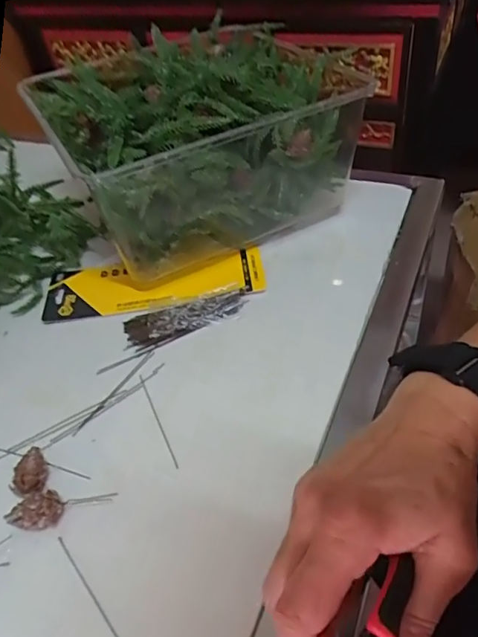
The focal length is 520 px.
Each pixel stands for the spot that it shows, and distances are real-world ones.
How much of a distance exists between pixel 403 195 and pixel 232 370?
12.62 inches

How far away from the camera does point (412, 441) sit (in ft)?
0.82

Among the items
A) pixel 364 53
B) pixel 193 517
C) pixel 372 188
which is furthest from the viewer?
pixel 364 53

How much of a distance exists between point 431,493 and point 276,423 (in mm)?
188

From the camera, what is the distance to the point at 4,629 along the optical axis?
0.32 m

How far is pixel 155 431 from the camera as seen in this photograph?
1.334 feet

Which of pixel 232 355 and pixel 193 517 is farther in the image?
pixel 232 355

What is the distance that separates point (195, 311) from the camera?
0.49 m

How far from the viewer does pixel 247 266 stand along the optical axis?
1.760ft

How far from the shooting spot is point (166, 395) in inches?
16.94

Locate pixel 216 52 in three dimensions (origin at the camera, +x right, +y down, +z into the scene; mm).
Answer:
(-25, -295, 575)

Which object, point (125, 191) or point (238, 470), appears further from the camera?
point (125, 191)

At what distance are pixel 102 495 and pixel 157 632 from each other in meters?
0.10

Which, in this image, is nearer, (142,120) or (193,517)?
(193,517)

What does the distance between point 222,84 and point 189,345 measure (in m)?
0.24

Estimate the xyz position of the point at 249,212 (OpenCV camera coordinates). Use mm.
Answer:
(10, -106, 521)

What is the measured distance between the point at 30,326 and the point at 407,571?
40.4 centimetres

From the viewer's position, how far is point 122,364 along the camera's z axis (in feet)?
1.52

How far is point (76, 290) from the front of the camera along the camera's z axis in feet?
1.76

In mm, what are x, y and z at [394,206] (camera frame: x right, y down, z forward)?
(177, -128, 591)

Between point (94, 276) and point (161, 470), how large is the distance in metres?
0.25

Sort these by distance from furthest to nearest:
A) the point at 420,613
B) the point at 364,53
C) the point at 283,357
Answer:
the point at 364,53
the point at 283,357
the point at 420,613

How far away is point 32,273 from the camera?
1.810 ft
